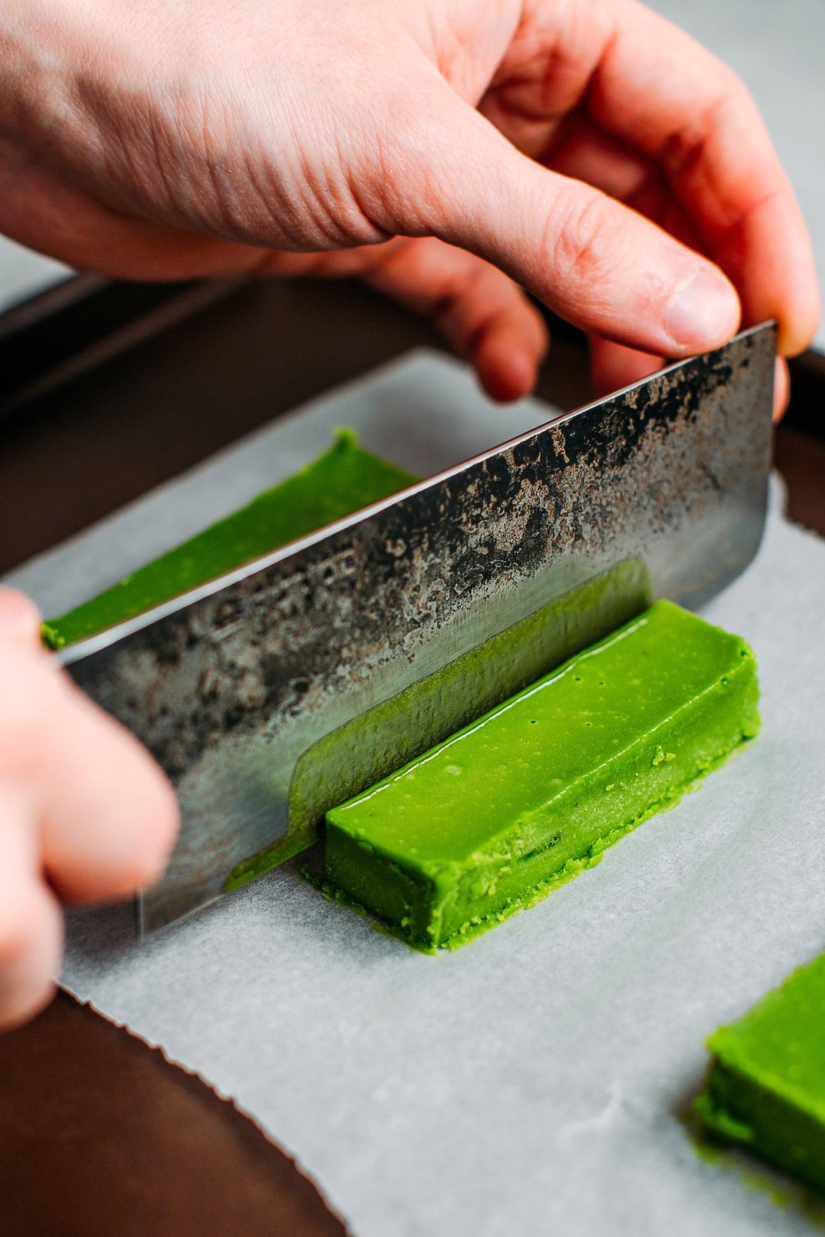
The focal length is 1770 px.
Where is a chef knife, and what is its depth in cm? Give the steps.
Location: (429, 610)
Endpoints: (167, 769), (771, 402)
Apparent span = √((771 − 167)² + (769 − 402)²) = 707 px
Physical span ≈ 14.3 cm
Distance from the camera = focal length × physical span / apparent span = 1770 × 14.3 / 707 = 35.8 cm
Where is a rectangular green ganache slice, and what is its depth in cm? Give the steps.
Location: (544, 780)
Endpoints: (355, 902), (748, 650)
Apparent span = √((748 − 355)² + (902 − 650)²) = 467 px
Physical span ≈ 9.6 cm
Distance from the camera = focal length × physical span / apparent span = 1770 × 9.6 / 467 = 36.4 cm
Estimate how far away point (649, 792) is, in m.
0.38
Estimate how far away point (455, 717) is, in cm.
37.4
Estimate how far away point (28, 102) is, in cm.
40.5
